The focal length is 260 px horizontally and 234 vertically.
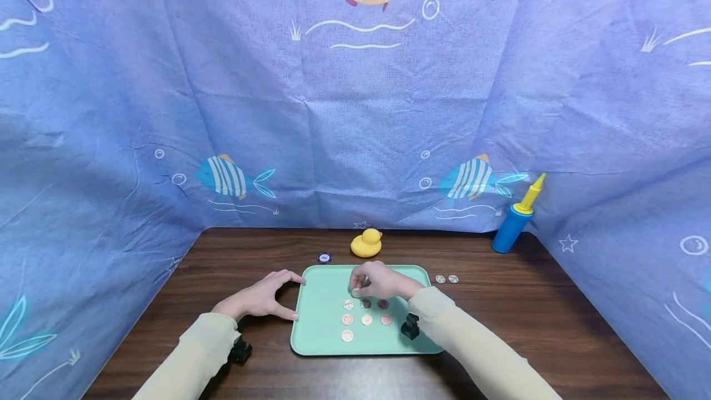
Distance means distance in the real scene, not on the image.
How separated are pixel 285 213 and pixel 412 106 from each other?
0.45 metres

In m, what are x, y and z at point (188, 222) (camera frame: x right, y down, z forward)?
(-0.444, 0.065, 0.686)

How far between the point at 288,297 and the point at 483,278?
1.575 feet

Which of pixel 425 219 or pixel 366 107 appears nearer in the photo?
pixel 366 107

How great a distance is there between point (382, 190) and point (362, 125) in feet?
0.60

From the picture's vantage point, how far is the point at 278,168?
2.037 ft

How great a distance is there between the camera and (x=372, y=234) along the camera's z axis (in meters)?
0.68

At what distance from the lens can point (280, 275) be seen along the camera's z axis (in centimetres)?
56.2

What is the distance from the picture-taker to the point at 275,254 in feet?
2.29

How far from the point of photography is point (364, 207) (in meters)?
0.69

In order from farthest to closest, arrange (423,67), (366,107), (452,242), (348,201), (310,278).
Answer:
(452,242)
(348,201)
(310,278)
(366,107)
(423,67)

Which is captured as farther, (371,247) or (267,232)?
(267,232)

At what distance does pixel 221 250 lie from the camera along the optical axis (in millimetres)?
706

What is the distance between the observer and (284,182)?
64.7 centimetres

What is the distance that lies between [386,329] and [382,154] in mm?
414

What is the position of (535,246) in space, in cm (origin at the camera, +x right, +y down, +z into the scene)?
(52.2, 14.8, 74.7)

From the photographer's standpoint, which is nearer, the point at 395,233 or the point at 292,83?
the point at 292,83

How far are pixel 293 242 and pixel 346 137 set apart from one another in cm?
37.1

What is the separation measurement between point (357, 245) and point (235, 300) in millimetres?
316

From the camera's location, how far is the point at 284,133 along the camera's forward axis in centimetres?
56.2

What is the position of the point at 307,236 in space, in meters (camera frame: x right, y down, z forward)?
(-0.143, 0.118, 0.771)

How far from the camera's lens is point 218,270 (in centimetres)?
64.9

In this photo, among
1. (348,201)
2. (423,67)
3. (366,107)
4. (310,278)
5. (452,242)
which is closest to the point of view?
(423,67)
